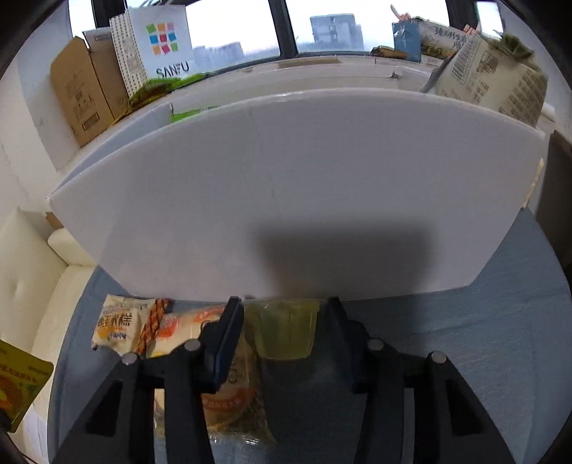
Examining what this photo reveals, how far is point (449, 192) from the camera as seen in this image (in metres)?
0.062

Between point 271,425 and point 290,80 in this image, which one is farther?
point 290,80

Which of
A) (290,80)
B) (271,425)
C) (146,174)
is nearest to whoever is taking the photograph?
(146,174)

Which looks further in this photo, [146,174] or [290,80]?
[290,80]

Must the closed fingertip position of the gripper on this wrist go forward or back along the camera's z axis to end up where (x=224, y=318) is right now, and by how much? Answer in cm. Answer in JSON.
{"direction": "back", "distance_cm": 3.2}

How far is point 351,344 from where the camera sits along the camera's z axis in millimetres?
78

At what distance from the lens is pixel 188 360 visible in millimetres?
67

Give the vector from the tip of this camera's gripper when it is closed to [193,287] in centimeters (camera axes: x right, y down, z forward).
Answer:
(-5.7, -1.1, 0.1)

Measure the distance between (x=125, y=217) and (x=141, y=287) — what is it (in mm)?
86

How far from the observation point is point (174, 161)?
0.205 ft

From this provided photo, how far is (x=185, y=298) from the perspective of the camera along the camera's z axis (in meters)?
0.148

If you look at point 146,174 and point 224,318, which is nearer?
point 146,174

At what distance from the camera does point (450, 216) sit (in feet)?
0.231

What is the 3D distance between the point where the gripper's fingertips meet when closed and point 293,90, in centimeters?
22.1

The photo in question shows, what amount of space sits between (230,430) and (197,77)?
2.024 feet

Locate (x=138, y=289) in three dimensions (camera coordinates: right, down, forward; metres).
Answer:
(-0.118, 0.035, 0.151)

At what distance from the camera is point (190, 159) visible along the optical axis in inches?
2.43

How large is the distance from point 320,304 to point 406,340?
6.0 centimetres

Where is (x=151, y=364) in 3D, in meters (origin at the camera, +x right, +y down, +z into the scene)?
(-0.051, 0.046, 0.066)

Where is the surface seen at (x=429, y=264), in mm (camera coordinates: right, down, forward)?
(77, 9, 96)

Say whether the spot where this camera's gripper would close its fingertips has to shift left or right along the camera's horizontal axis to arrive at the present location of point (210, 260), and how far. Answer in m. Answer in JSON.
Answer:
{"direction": "left", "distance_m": 0.036}

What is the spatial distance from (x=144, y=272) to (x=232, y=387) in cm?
9.0

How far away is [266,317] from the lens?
0.369 feet

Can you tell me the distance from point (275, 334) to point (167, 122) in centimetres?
26.6

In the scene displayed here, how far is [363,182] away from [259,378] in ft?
0.364

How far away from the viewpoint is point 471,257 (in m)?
0.089

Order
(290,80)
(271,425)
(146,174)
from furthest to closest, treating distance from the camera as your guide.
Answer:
(290,80)
(271,425)
(146,174)
